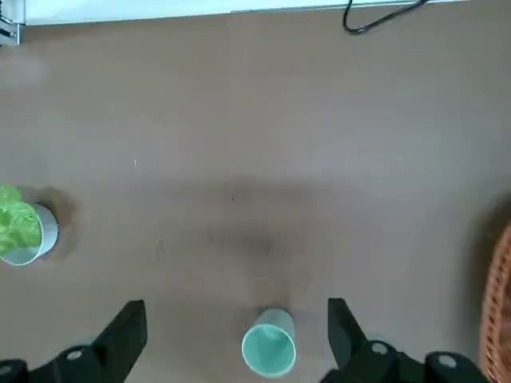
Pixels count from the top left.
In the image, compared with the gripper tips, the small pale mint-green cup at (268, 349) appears lower.
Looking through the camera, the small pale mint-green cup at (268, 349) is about 19.0 in away.
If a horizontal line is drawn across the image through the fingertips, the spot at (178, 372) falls below it.
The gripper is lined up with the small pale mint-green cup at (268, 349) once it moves 1.0 in to the right and 9.0 in down.
